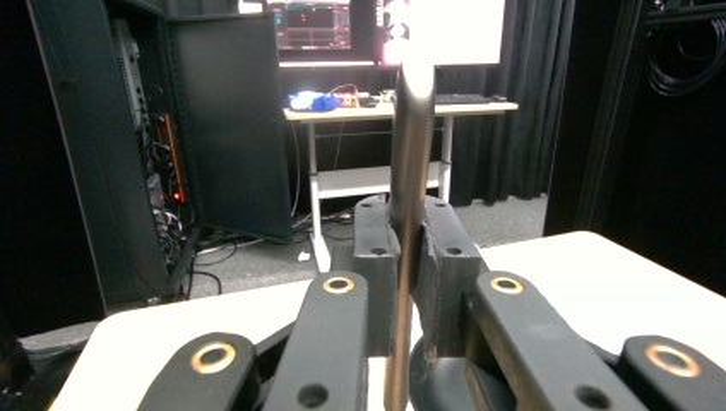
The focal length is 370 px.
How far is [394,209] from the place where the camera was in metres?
0.092

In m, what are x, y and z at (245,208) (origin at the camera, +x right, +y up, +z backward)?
(-0.566, -0.005, -1.773)

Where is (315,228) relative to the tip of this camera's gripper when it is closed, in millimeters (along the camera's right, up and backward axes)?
(-257, -103, -1792)

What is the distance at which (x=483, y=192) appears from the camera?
96.22 inches

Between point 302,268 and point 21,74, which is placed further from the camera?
point 302,268

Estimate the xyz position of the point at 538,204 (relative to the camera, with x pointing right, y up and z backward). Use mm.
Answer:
(1129, 15, -2406)

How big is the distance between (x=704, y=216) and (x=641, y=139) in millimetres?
339

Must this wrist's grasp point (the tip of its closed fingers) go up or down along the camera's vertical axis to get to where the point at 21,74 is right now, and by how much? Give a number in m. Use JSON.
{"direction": "up", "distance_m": 0.341}

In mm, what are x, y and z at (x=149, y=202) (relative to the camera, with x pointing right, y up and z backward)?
(-758, 14, -1307)

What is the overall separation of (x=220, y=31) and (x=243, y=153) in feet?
1.638

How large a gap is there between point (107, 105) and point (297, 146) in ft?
2.750

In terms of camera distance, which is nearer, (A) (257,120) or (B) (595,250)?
(B) (595,250)

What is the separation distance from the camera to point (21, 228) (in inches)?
41.54

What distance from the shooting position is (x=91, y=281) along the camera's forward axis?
3.837ft

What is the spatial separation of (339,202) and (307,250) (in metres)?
0.477

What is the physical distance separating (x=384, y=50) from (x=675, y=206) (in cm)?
127.8

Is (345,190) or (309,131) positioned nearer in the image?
(309,131)

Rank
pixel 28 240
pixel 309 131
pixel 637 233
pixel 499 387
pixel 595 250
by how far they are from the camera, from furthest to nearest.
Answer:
pixel 309 131 → pixel 637 233 → pixel 28 240 → pixel 595 250 → pixel 499 387

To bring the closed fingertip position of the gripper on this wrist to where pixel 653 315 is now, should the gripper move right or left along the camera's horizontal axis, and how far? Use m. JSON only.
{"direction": "right", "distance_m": 0.356}

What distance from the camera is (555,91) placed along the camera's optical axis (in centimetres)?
225.8

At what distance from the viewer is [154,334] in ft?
1.478

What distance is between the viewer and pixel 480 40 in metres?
1.742

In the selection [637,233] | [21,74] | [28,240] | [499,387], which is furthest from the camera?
[637,233]

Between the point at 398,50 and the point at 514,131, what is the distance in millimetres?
994

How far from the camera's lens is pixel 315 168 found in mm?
1794

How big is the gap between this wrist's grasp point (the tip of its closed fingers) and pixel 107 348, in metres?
0.470

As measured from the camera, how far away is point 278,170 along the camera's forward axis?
5.286 ft
